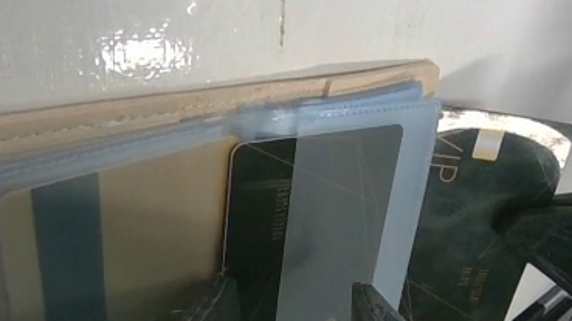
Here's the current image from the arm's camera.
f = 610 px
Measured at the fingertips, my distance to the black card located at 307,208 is 1 in.
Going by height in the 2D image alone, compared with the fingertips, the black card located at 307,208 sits higher.
